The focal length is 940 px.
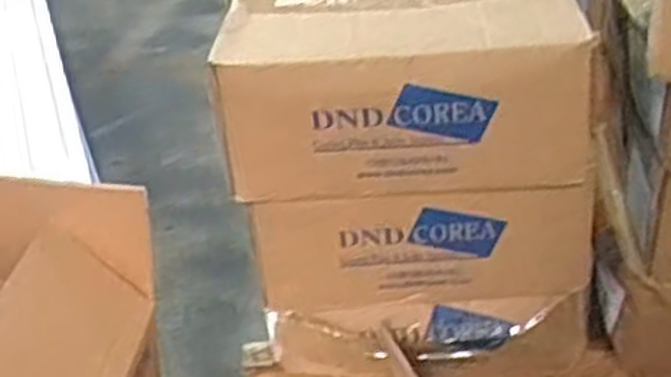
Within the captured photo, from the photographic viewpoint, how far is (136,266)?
0.883 m

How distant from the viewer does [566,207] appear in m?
0.845

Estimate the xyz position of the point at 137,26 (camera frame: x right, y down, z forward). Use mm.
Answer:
(-426, -349, 2011)

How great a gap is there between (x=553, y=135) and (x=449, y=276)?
17.9 cm

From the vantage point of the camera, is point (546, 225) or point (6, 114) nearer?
point (546, 225)

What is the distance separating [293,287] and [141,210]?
0.519 feet

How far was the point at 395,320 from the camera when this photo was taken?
91.9 centimetres

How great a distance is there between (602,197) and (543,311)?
178 millimetres

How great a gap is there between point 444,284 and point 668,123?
9.87 inches

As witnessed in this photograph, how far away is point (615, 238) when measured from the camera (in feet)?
3.187

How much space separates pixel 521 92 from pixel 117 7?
1.549m

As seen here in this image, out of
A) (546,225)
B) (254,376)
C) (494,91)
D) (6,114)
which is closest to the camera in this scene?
(494,91)

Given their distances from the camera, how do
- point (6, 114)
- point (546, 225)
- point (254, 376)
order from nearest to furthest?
point (546, 225) < point (254, 376) < point (6, 114)

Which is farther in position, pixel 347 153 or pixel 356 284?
pixel 356 284

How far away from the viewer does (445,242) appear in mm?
861

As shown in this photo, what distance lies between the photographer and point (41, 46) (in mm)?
1534

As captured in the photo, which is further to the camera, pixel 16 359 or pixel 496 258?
pixel 496 258

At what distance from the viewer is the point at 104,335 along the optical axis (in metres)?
0.846

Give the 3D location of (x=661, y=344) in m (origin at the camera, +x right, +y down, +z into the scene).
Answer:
(0.335, 0.160, 0.977)

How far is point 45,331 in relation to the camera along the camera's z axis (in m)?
0.791

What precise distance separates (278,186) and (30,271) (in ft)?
0.737

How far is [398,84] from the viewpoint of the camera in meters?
0.757

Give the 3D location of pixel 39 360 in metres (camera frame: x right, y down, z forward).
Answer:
(-0.245, 0.142, 0.779)
